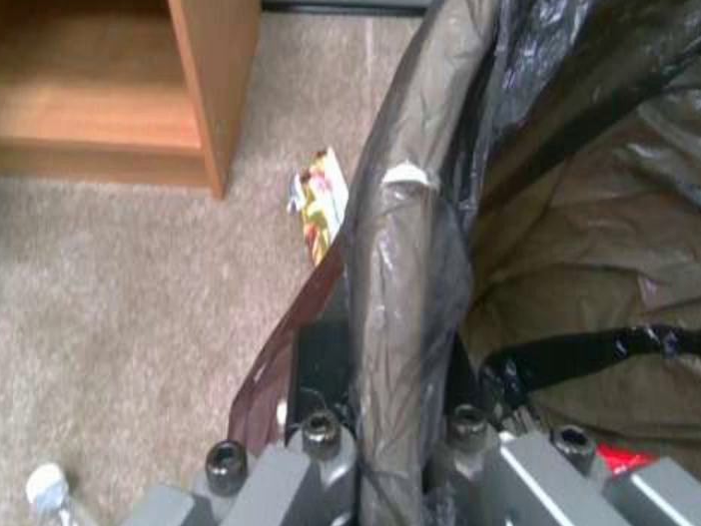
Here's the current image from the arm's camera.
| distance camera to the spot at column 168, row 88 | 666 millimeters |
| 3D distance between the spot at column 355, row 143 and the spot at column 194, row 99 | 241 millimeters |
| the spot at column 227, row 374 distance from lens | 549 millimeters |
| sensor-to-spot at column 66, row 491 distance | 472 millimeters |
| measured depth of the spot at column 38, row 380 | 542 millimeters |
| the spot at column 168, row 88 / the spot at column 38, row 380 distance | 326 millimeters |
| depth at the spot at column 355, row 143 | 711 millimeters |
